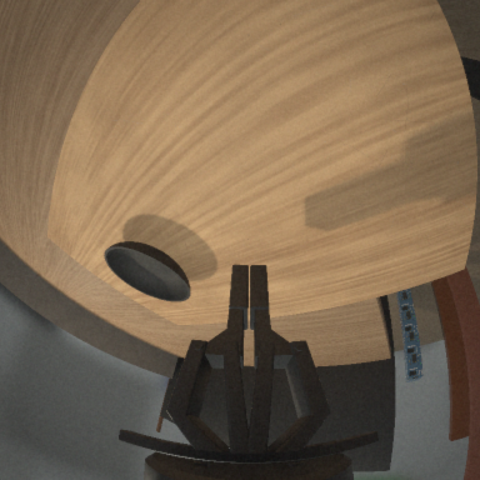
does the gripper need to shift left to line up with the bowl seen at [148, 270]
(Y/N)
Y

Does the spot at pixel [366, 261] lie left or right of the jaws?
Right

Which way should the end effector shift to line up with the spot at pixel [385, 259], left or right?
Right

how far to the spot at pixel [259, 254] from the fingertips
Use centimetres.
About 4cm

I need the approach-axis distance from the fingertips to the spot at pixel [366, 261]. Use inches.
About 1in

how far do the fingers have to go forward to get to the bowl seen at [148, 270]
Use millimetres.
About 62mm

